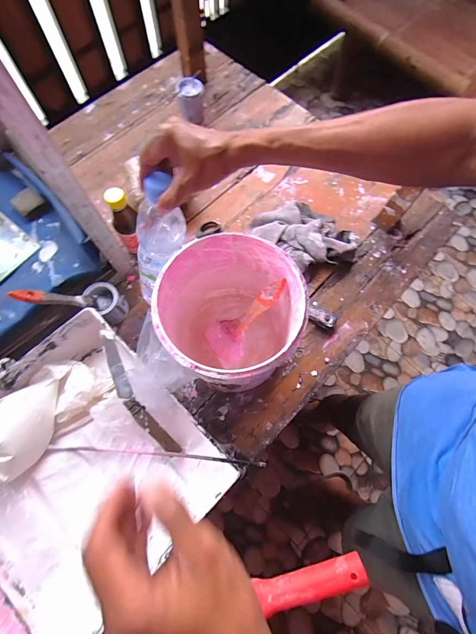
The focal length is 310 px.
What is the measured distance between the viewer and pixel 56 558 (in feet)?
1.338

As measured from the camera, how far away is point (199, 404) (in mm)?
505

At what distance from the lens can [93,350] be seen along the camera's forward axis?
1.737 ft

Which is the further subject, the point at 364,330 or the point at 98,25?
the point at 98,25

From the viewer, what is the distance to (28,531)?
409 mm

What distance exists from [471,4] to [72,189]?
8.045 ft

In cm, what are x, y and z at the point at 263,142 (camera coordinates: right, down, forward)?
(2.6, -17.5, 30.8)

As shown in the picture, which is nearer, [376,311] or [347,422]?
[376,311]

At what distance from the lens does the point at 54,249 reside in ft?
1.788

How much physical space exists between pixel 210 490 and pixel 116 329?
1.010ft

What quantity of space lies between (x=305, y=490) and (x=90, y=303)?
3.370 feet

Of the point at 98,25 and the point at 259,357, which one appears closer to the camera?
the point at 259,357

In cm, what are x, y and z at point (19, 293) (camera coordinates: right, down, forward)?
(-29.8, -3.2, 41.9)

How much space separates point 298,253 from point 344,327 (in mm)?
157

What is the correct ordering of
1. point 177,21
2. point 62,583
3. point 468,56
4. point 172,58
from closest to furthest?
1. point 62,583
2. point 177,21
3. point 172,58
4. point 468,56

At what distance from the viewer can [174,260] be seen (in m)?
0.381

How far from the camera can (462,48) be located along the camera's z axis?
1433 millimetres

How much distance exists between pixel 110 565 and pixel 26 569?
1.149ft

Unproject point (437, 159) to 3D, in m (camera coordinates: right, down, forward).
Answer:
(0.187, -0.148, 0.288)

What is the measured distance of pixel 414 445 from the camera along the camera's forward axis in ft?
1.383

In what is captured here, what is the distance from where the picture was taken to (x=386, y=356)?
1298 millimetres

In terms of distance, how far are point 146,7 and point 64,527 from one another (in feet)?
4.876

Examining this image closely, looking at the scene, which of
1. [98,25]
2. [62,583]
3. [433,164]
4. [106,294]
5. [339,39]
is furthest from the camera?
[339,39]
